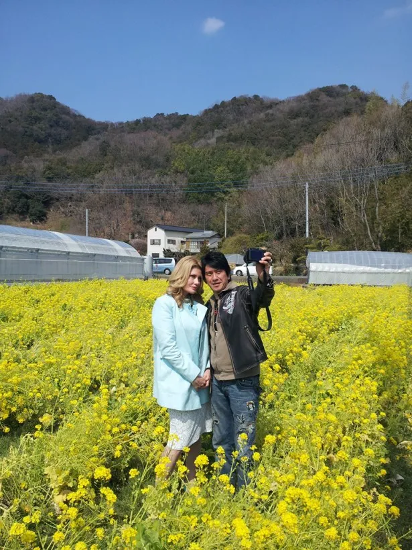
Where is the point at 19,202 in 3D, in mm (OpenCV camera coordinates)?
(-25433, -9891, 55531)

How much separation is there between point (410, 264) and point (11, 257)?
57.6ft

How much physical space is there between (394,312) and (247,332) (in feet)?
20.0

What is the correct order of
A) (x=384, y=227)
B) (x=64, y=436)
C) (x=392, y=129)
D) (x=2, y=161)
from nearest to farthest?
1. (x=64, y=436)
2. (x=384, y=227)
3. (x=392, y=129)
4. (x=2, y=161)

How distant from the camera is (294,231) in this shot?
4100 cm

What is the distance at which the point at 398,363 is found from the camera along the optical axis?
4285 millimetres

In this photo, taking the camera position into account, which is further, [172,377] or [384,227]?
[384,227]

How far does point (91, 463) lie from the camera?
8.27 ft

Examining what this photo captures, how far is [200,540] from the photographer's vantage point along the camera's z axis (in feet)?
6.03

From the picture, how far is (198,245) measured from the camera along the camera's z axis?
1982 inches

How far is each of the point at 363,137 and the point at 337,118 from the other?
93.4ft

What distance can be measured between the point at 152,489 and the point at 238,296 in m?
1.15

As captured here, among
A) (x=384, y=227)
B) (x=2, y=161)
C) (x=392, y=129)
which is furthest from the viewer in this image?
(x=2, y=161)

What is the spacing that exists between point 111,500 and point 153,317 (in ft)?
3.26

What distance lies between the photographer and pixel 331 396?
3984 mm

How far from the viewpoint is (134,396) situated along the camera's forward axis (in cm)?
364

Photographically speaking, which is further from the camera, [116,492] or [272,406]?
[272,406]

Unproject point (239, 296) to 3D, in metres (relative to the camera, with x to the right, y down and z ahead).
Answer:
(0.20, 0.13, 2.49)

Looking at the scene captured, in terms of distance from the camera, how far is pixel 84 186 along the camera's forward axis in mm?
58781

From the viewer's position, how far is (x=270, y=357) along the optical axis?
14.9 ft

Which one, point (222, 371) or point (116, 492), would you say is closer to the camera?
point (222, 371)

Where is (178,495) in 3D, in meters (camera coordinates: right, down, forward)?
(-0.16, 1.31, 2.42)

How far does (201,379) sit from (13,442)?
1.96 m
